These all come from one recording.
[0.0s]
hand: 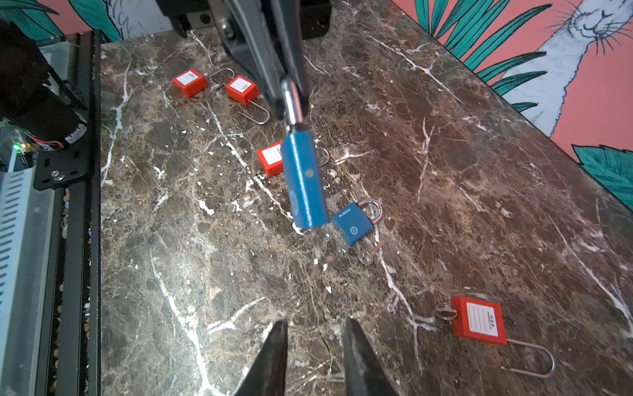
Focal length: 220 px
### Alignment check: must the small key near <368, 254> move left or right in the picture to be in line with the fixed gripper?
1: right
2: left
2: left

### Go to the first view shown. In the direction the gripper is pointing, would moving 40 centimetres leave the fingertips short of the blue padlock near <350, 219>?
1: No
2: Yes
1: No

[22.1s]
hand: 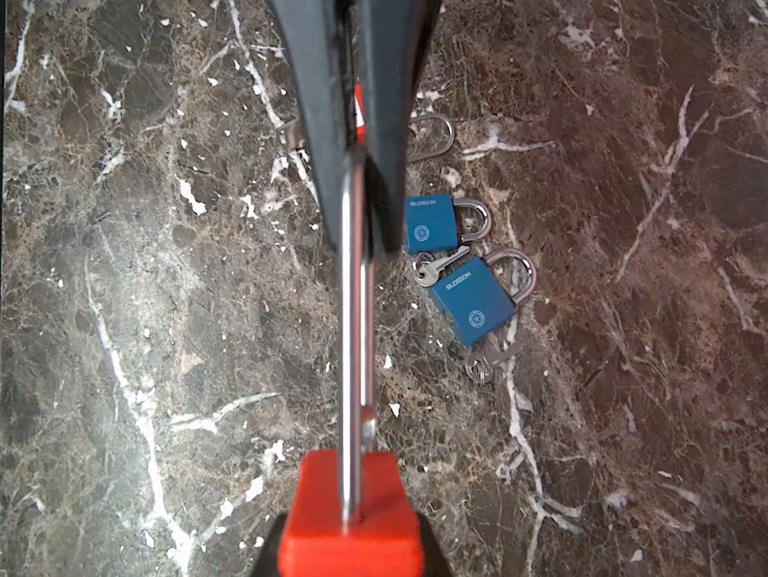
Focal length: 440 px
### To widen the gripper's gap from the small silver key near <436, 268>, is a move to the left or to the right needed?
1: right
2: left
2: left

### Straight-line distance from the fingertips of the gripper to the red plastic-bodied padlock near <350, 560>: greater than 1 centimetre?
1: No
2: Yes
2: Yes

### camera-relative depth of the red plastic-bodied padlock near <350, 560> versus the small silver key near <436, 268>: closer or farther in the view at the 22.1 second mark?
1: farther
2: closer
2: closer

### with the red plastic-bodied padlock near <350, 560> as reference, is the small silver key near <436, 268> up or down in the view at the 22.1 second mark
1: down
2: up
2: up

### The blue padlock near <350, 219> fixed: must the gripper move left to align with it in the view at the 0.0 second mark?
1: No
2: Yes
1: No

